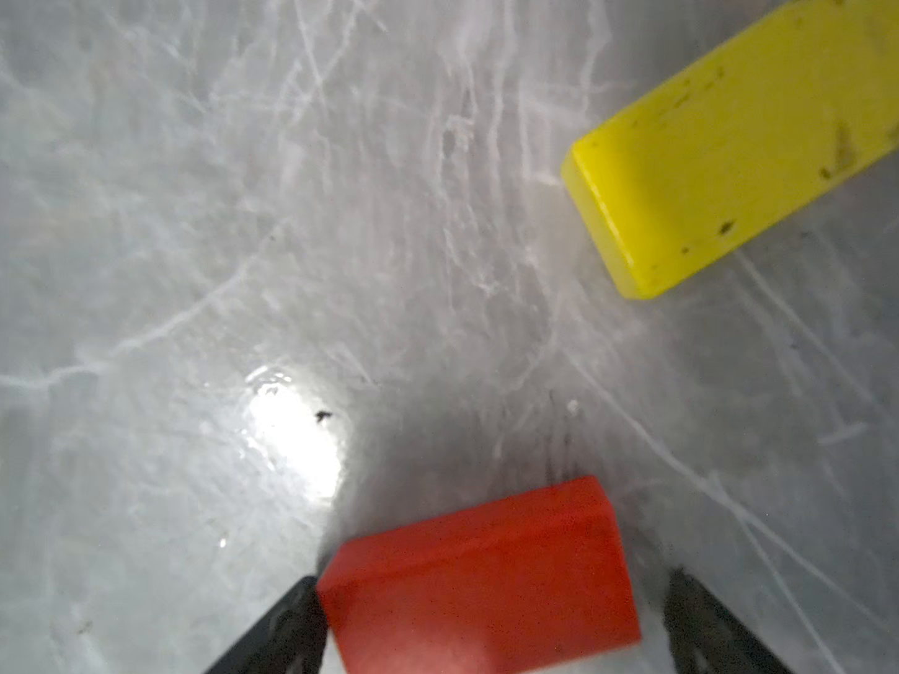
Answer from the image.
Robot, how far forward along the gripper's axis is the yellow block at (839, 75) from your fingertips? 0.8 inches
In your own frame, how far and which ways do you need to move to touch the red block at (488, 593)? 0.1 inches to the right, 0.6 inches up and 0.3 inches back
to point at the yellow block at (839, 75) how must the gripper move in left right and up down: 2.3 inches to the right and 3.8 inches up
